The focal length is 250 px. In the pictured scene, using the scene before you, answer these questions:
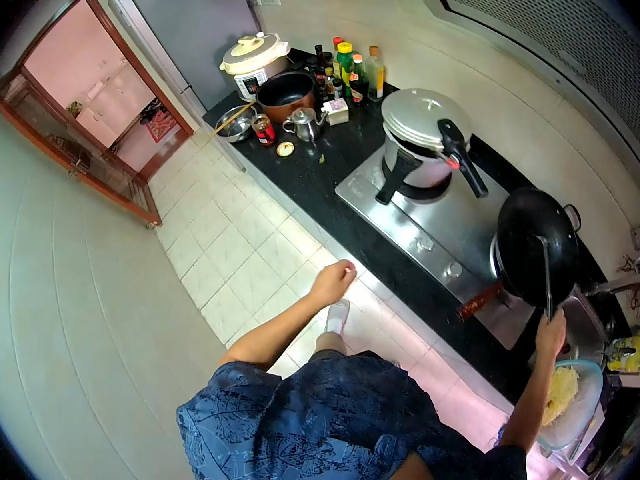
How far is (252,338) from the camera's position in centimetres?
40.9

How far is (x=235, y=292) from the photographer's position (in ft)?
4.869

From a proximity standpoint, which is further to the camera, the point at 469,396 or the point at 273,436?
the point at 469,396

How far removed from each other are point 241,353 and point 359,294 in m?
1.007

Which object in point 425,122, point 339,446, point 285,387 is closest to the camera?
point 339,446

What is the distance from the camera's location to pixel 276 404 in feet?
0.638

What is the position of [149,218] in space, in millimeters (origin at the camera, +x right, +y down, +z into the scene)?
(-1433, -183, 1699)

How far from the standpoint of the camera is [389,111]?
1.780ft

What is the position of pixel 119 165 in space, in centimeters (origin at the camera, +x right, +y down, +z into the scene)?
(-187.3, -69.2, 163.9)

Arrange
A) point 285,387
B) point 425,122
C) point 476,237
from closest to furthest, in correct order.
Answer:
1. point 285,387
2. point 425,122
3. point 476,237

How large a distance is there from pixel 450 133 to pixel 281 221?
49.09 inches

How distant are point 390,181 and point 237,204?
1.396m

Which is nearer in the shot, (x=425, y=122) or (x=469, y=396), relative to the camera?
(x=425, y=122)

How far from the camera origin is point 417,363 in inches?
45.42

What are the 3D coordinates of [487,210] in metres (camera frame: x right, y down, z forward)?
(0.493, -0.088, 0.598)

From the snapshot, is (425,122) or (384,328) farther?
(384,328)

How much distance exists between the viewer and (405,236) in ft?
2.289

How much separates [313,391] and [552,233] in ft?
2.585

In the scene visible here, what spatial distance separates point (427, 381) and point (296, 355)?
2.534ft

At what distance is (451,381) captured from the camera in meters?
1.032

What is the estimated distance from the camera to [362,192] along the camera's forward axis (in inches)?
28.78

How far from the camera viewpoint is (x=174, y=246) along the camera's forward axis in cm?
168.8

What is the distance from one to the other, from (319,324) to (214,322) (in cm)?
69.9
